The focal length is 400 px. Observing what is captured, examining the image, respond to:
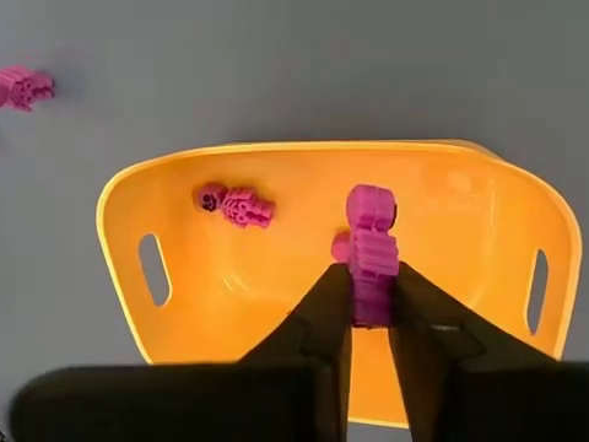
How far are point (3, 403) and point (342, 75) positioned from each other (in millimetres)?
367

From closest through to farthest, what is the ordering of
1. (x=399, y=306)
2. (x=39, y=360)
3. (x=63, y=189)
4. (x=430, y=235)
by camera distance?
(x=399, y=306), (x=430, y=235), (x=63, y=189), (x=39, y=360)

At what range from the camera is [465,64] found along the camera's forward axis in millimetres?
143

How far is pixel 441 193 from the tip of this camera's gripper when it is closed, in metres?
0.07

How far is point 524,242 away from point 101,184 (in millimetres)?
200

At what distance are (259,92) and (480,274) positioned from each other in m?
0.12

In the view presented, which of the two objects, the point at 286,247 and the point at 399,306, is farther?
the point at 286,247

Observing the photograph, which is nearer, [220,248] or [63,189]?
[220,248]

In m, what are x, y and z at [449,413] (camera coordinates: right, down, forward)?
(0.025, 0.031, 0.062)

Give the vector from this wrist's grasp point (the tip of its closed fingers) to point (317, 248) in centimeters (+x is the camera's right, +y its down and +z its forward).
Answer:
(-0.9, -0.6, 8.1)

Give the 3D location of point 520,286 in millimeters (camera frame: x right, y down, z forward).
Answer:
(84, 24, 141)

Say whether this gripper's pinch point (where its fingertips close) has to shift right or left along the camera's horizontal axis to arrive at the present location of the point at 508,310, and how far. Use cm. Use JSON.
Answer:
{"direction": "right", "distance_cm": 6.4}

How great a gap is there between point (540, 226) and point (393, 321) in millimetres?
65

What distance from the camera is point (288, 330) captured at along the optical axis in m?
0.07

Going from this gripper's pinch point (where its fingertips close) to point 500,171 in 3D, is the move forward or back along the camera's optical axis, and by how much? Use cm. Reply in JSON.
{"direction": "forward", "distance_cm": 3.5}

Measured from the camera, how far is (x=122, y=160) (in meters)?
0.20

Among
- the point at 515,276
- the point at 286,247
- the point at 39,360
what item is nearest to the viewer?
the point at 515,276

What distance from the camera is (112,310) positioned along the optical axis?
25.3cm

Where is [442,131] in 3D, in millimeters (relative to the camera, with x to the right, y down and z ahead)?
(59, -36, 155)

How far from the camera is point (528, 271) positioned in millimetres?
134

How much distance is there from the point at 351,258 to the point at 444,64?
92 mm

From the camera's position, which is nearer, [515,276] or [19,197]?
[515,276]

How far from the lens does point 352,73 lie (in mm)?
156

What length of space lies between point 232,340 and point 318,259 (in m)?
0.06

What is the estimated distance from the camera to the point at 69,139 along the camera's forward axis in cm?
20.7

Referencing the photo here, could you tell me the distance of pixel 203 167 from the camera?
0.593 feet

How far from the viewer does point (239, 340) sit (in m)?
0.19
